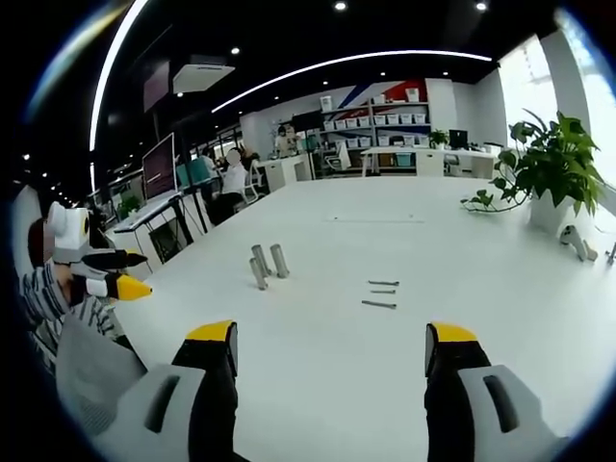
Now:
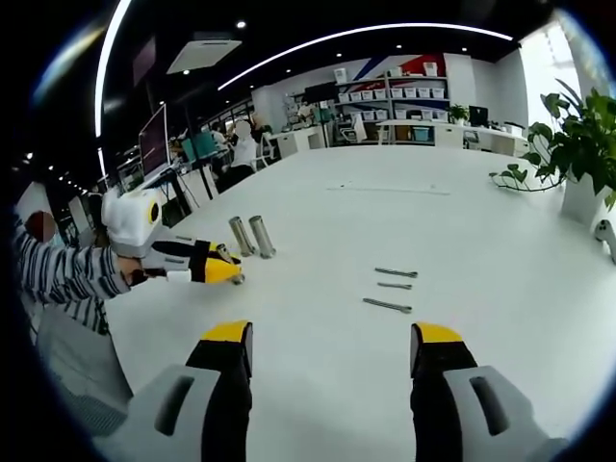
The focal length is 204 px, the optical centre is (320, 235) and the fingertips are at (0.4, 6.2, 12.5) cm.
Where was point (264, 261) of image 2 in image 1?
[280, 281]
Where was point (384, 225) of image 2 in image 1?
[371, 251]
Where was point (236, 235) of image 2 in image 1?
[257, 260]
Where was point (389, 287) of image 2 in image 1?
[379, 293]
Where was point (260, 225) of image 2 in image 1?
[279, 252]
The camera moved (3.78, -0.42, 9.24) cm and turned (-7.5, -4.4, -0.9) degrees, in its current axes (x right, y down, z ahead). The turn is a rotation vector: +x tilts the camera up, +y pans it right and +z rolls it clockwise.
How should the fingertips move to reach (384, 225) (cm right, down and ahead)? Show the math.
Same point in image 1: (371, 251)
Lens distortion: small
Without the rotation = (371, 251) rotated by (7.5, 4.4, 0.9) degrees = (388, 225)
Disparity in x = 388 - 384 = 4 px, too small to triangulate
Estimated depth ~ 31.9 cm
Right of the camera ~ 10.4 cm
Down from the camera ~ -1.6 cm
Offset = (right, down, depth) - fingertips = (10.4, -1.6, 31.9) - (0.4, 6.2, 12.5) = (10.0, -7.8, 19.4) cm
Would closing now pinch that exact spot? no
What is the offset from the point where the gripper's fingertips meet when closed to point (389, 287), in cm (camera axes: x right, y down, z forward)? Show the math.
Same point in image 1: (379, 293)
Lens distortion: too large to triangulate
Estimated depth ~ 21.3 cm
Right of the camera ~ 7.7 cm
Down from the camera ~ 5.8 cm
Offset = (right, down, depth) - fingertips = (7.7, 5.8, 21.3) - (0.4, 6.2, 12.5) = (7.3, -0.4, 8.8) cm
Would closing now pinch that exact spot? no
